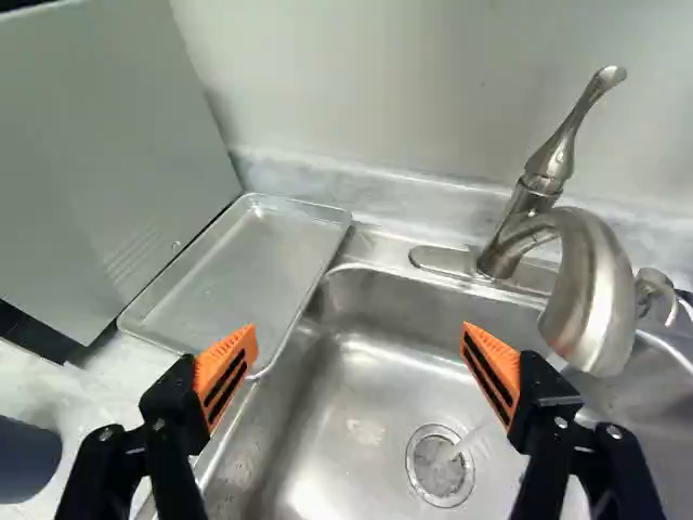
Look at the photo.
Input: Estimate the distance between the camera and the surface at [159, 315]. Give it in millimetres. No need to be exact. Say it as you would aloud.
Output: three hundred sixty-seven millimetres
Input: Tell me the distance between the surface at [261, 410] and the surface at [356, 494]. Give it in millimetres. No need to be exact. Say it as you would aloud.
Output: two hundred twenty-six millimetres
Input: Depth estimate for the surface at [472, 263], please. Give it in millimetres. No need to be exact. Say it as you would aloud.
Output: four hundred thirteen millimetres
Input: From the camera's point of view, which is nearer: the surface at [472, 76] or the surface at [332, 363]?
Output: the surface at [472, 76]
Input: how far is it the surface at [614, 26] to the surface at [472, 76]
Give it in millimetres. No need to be exact. Say it as you would aloud.
Output: one hundred forty-two millimetres
Input: distance from camera to the surface at [261, 410] (millimetres)? No need to be exact. Say it as you would aloud.
Output: three hundred twenty-nine millimetres
